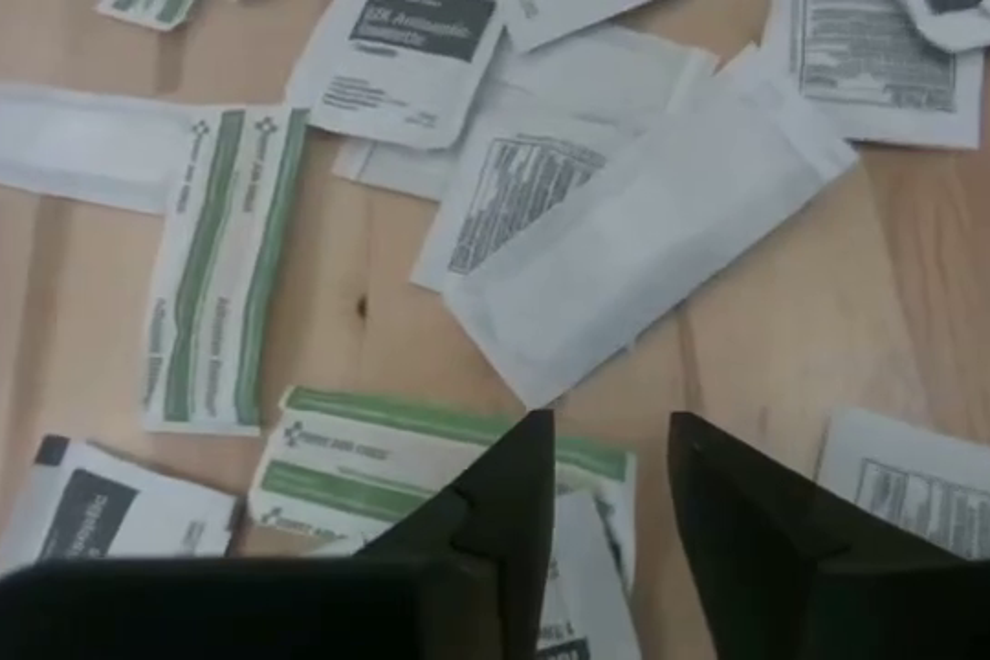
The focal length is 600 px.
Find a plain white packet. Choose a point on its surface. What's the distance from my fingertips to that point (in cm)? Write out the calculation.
Where the fingertips would meet: pixel (628, 431), depth: about 10.9 cm
Plain white packet: pixel (741, 156), depth: about 13.2 cm
Ahead = object depth - fingertip depth = 13.2 - 10.9 = 2.3 cm
Right of the fingertips: about 2.7 cm
Down from the fingertips: about -5.6 cm
Distance = sqrt(ahead^2 + right^2 + down^2) = sqrt(2.3^2 + 2.7^2 + (-5.6)^2) = 6.6 cm
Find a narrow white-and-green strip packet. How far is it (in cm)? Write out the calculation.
Pixel: (231, 202)
Edge pixels: (195, 431), (244, 109)
Span in the image = sqrt((244 - 195)^2 + (431 - 109)^2) = 326 px
True span: about 8.3 cm
Distance = focal length * true span / span in the image = 600 * 8.3 / 326 = 15.3 cm
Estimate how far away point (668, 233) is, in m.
0.130
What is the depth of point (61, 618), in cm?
3.6
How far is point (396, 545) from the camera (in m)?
0.061
